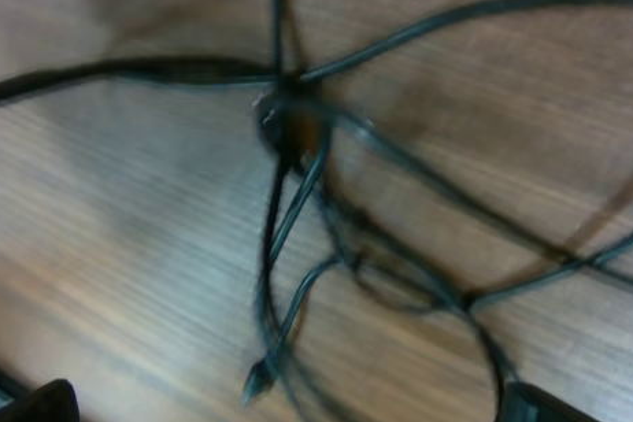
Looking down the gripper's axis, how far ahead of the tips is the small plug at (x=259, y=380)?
I'd say 0.092 m.
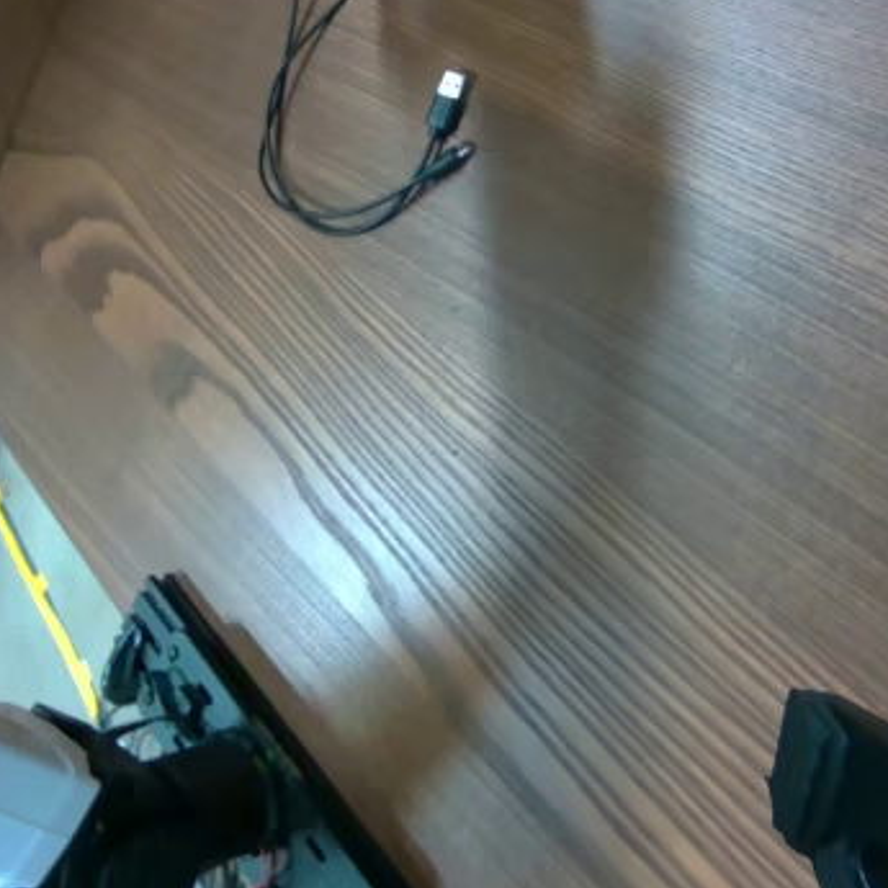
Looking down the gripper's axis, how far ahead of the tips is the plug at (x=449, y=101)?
I'd say 0.397 m.
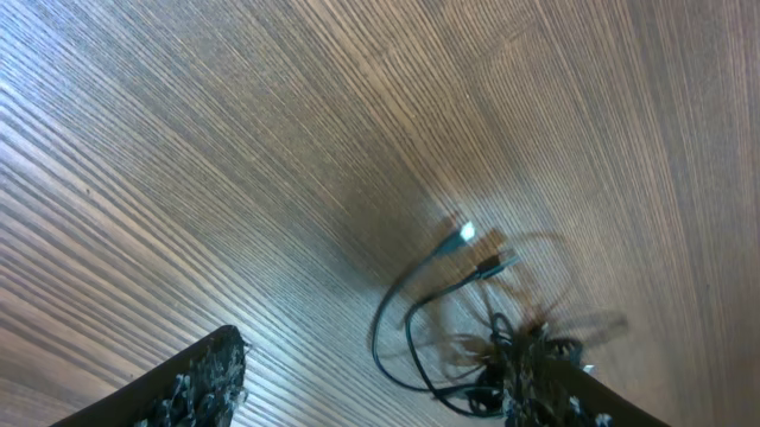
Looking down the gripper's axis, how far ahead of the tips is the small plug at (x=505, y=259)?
I'd say 0.169 m.
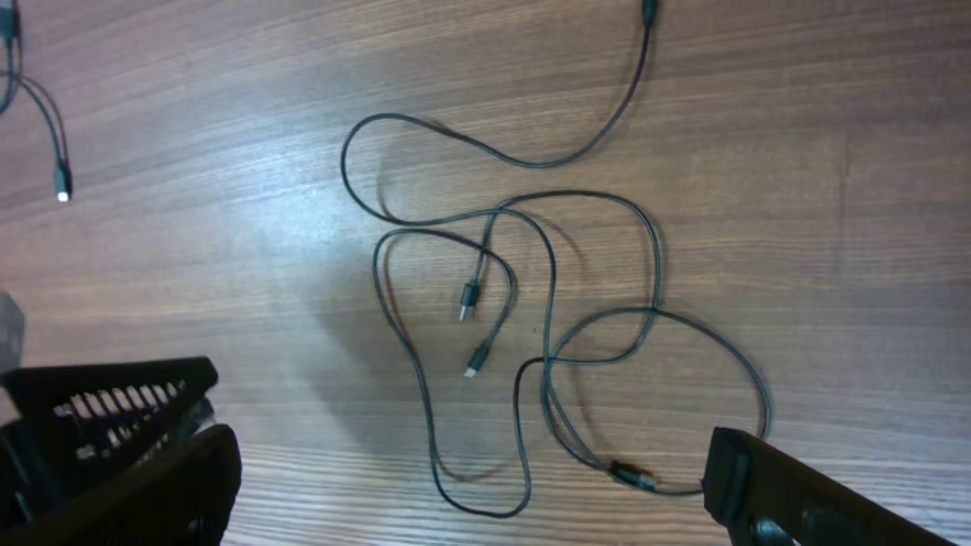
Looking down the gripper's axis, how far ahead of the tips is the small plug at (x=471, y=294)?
I'd say 0.268 m.
